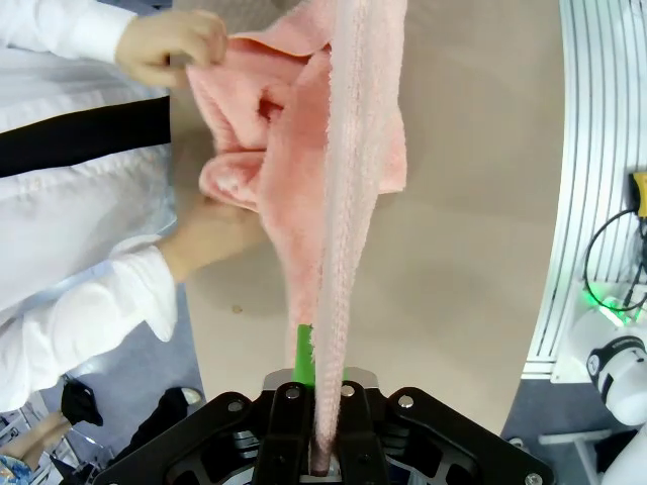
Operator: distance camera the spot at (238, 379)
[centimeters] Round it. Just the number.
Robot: 66
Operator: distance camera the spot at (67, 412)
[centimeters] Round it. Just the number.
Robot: 208
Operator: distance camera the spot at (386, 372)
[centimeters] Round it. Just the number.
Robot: 58
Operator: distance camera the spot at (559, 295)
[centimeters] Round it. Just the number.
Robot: 61
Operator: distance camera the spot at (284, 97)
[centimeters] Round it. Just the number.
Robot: 41
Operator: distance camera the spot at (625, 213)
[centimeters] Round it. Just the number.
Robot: 53
